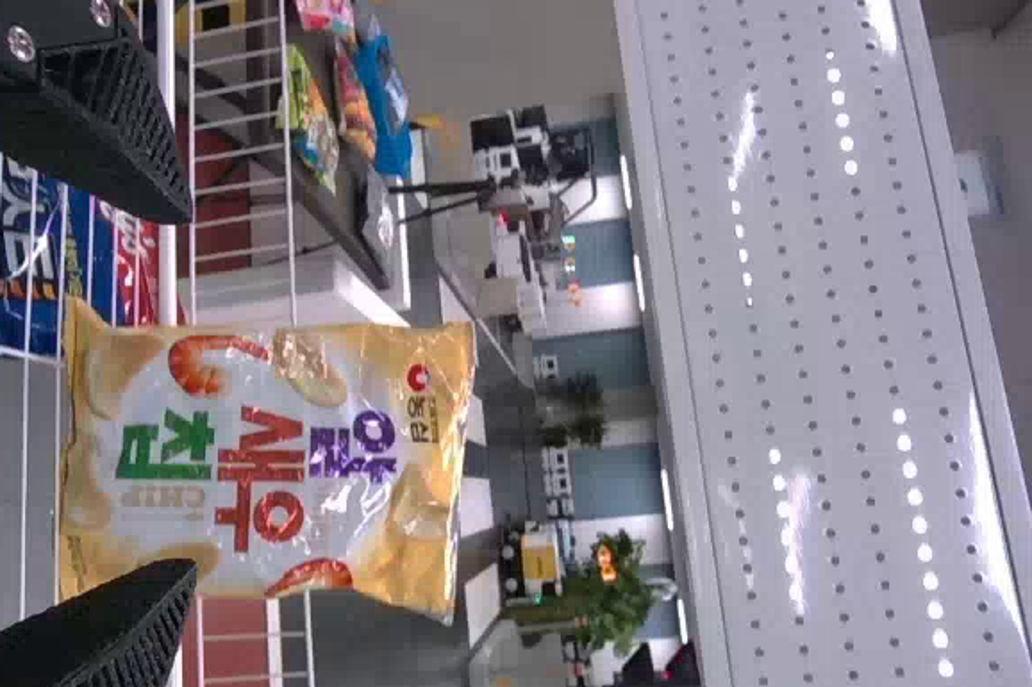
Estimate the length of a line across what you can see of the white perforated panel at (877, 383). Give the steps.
Physical size ≈ 19.2 cm
Opposite edges: (663, 415), (998, 366)
Apparent size = √((998 − 663)² + (415 − 366)²) = 339 px
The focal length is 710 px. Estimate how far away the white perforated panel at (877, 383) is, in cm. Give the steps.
Distance = focal length × physical size / apparent size = 710 × 19.2 / 339 = 40.2 cm
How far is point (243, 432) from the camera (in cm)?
37.9
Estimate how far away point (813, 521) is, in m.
0.398
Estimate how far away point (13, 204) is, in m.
0.447
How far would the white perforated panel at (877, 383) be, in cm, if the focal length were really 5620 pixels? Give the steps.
Distance = focal length × physical size / apparent size = 5620 × 19.2 / 339 = 318.3 cm
